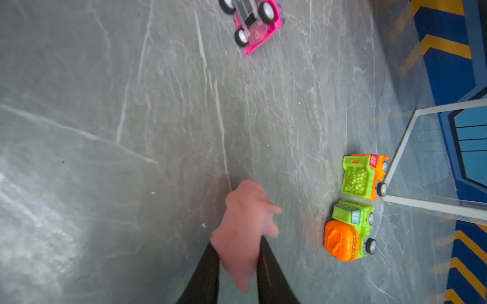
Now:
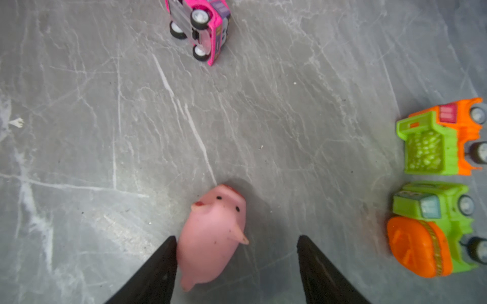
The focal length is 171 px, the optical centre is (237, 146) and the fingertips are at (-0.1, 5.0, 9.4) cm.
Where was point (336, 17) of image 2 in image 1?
[331, 66]
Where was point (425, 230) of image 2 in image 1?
[350, 231]
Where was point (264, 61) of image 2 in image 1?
[284, 73]
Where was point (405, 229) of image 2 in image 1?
[340, 229]
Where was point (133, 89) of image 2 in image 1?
[165, 36]
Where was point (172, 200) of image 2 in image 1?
[182, 173]
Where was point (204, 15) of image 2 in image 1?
[270, 12]
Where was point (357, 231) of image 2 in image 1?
[309, 227]
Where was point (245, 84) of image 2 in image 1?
[268, 87]
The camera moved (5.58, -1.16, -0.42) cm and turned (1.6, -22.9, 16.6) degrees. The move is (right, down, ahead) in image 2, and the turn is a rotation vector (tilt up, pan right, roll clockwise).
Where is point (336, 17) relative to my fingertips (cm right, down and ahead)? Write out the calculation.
Match in image 1: (331, 66)
Lens distortion: small
Corrected for the turn = (331, 66) rotated by (-1.6, 22.9, -16.6) degrees = (406, 2)
Parallax in x = 406 - 336 = 70 px
Pixels from centre = 406 - 237 = 169 px
Depth = (focal length * move right - pixels from centre * move ahead) / parallax = (171 * 5.58 - 169 * (-0.42)) / 70 = (954.18 - (-70.98)) / 70 = 1025.16 / 70 = 14.6 cm
Right of the camera ~ 8.5 cm
Down from the camera ~ -10.3 cm
Offset = (right, down, depth) - fingertips = (8.5, -10.3, 14.6) - (-0.1, 5.0, 9.4) = (8.6, -15.3, 5.2) cm
Would closing now pinch that exact spot? no
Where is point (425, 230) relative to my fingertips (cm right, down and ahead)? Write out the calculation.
Match in image 1: (350, 231)
Lens distortion: small
Corrected for the turn = (350, 231) rotated by (-1.6, 22.9, -16.6) degrees = (537, 216)
Parallax in x = 537 - 425 = 112 px
Pixels from centre = 537 - 237 = 300 px
Depth = (focal length * move right - pixels from centre * move ahead) / parallax = (171 * 5.58 - 300 * (-0.42)) / 112 = (954.18 - (-126)) / 112 = 1080.18 / 112 = 9.6 cm
Right of the camera ~ 10.6 cm
Down from the camera ~ 4.4 cm
Offset = (right, down, depth) - fingertips = (10.6, 4.4, 9.6) - (-0.1, 5.0, 9.4) = (10.7, -0.6, 0.2) cm
Would closing now pinch that exact spot? no
